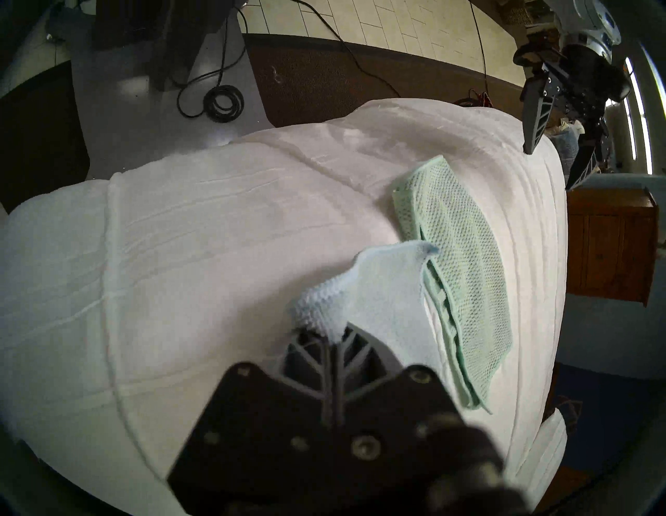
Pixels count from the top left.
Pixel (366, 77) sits 117 centimetres from the camera.
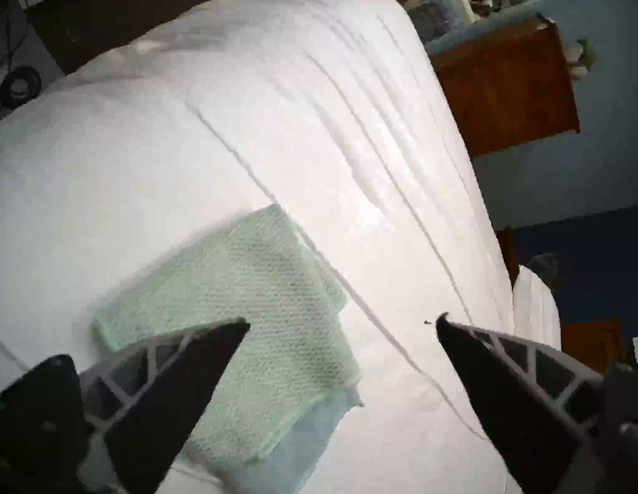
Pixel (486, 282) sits 89 centimetres from the camera.
